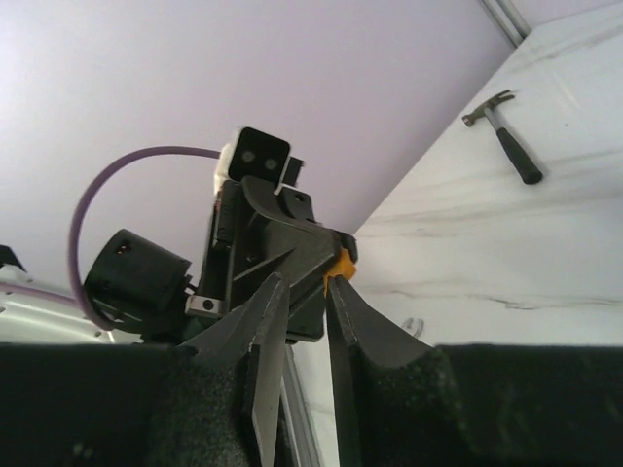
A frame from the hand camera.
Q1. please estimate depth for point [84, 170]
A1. 640 mm

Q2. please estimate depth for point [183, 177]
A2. 671 mm

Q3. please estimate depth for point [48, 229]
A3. 668 mm

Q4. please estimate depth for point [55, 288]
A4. 344 mm

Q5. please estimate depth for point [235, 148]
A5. 267 mm

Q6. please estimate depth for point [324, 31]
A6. 623 mm

